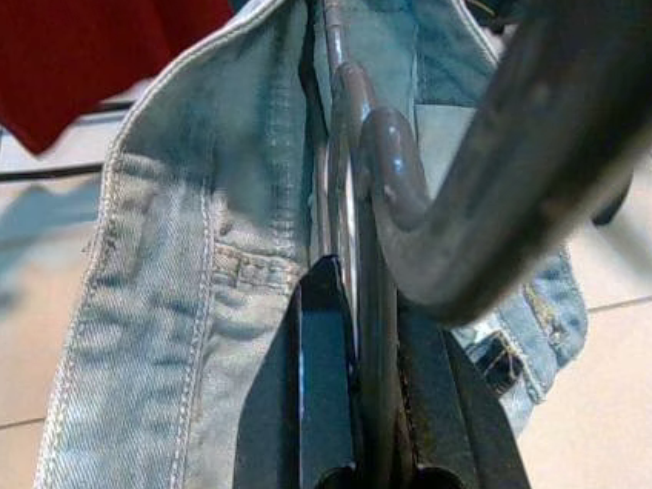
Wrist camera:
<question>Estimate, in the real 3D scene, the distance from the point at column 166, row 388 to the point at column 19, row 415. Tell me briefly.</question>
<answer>About 30.4 inches, straight-line.</answer>
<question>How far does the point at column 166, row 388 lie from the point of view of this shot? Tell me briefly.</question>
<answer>Maybe 4.5 inches.</answer>
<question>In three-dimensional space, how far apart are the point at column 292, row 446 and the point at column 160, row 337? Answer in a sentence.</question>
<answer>I'd say 2.2 inches.</answer>
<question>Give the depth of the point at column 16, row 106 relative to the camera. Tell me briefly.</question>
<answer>Close to 22.9 inches.</answer>
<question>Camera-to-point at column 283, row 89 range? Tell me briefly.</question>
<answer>5.6 inches.</answer>
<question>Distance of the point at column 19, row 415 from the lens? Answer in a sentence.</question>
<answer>It's 30.5 inches away.</answer>
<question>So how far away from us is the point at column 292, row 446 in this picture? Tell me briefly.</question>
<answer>Roughly 2.7 inches.</answer>
